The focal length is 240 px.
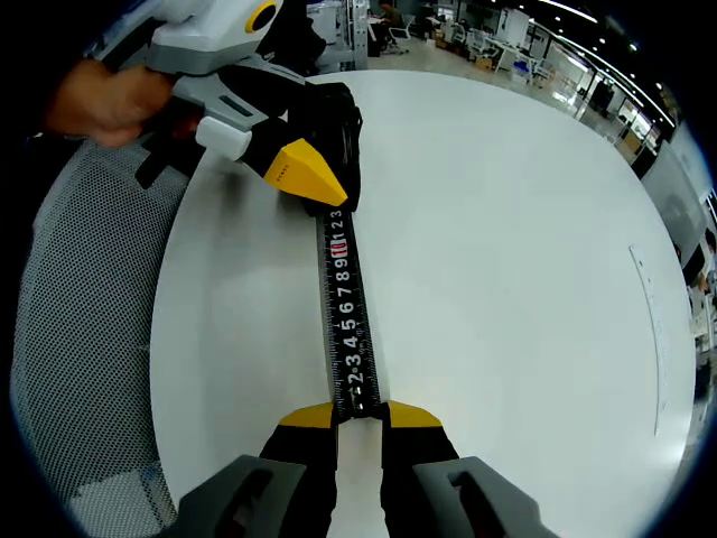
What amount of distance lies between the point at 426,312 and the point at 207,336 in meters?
0.150

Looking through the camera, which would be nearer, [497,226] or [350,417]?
[350,417]

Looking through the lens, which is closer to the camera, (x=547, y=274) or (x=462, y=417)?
(x=462, y=417)

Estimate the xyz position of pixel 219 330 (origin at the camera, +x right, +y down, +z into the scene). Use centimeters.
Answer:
(-9.9, 3.2, 14.0)

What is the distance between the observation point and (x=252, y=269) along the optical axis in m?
0.155

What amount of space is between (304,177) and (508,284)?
0.153 m

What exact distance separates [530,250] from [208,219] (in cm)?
27.7

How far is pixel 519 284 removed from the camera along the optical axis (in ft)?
0.481

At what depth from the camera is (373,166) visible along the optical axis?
0.186m

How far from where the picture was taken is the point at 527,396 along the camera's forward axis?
11.9 cm

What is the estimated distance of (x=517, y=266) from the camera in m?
0.152

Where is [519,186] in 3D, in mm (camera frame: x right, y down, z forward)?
(153, -95, 180)

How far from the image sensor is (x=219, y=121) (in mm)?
93

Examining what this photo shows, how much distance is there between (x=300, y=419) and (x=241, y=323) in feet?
0.288

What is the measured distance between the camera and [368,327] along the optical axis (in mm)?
122

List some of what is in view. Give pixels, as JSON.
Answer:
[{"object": "mesh chair", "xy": [78, 335]}]

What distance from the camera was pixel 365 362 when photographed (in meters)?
0.114

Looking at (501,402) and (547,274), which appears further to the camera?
(547,274)
